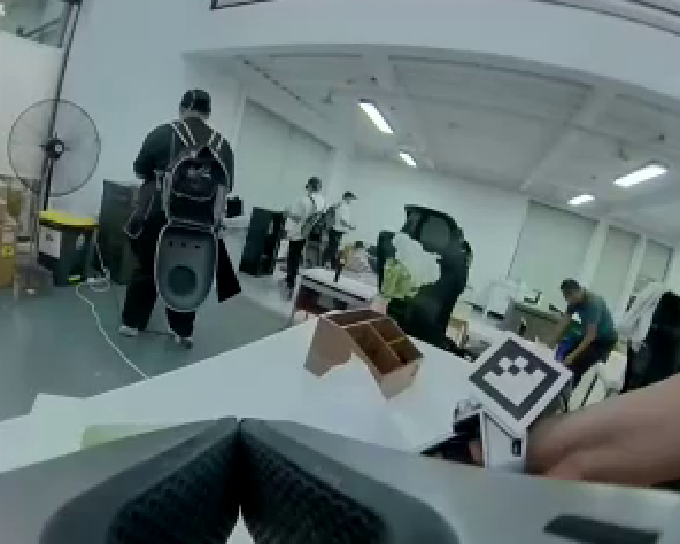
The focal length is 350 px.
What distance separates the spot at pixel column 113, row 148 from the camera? It's 106.1 inches away.
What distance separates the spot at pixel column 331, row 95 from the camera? It's 167.7 inches away.
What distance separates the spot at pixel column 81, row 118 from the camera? It's 83.1 inches away.
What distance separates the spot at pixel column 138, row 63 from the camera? It's 104.1 inches away.
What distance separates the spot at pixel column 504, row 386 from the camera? It's 10.4 inches away.
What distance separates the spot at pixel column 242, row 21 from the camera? It's 109.7 inches away.
